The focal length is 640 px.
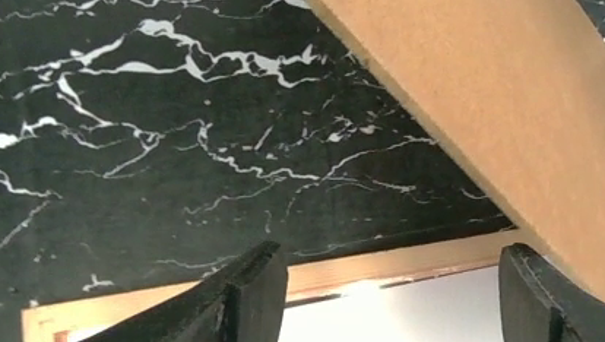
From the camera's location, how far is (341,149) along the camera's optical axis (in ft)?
1.338

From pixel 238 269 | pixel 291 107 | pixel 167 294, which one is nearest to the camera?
pixel 238 269

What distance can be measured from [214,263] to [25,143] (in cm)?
13.0

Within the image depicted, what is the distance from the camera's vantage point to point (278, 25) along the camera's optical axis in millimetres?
423

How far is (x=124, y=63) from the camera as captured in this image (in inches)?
16.42

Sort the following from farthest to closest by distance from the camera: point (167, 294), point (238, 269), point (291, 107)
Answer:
1. point (291, 107)
2. point (167, 294)
3. point (238, 269)

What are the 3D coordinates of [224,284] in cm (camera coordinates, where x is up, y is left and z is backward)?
(-2.0, 1.3, -11.4)

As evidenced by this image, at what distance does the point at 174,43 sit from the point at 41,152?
3.99 inches

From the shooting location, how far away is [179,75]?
0.416 metres

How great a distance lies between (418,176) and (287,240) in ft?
0.304

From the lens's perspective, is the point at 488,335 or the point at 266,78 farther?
the point at 266,78

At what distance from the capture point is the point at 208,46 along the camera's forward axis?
1.378ft

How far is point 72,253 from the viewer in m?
0.395

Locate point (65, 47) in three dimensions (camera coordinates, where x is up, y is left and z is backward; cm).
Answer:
(7.5, 14.1, -41.9)

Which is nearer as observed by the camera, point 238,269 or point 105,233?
point 238,269

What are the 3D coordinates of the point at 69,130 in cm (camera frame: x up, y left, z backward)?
(2.4, 13.6, -40.9)

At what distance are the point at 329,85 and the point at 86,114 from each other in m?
0.147

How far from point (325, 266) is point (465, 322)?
9.6 centimetres

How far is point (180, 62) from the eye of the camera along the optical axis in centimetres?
41.8

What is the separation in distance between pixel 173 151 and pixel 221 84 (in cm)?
5.1

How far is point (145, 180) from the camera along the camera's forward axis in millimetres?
403

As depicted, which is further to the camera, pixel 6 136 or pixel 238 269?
pixel 6 136

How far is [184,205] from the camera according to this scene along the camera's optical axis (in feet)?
1.314
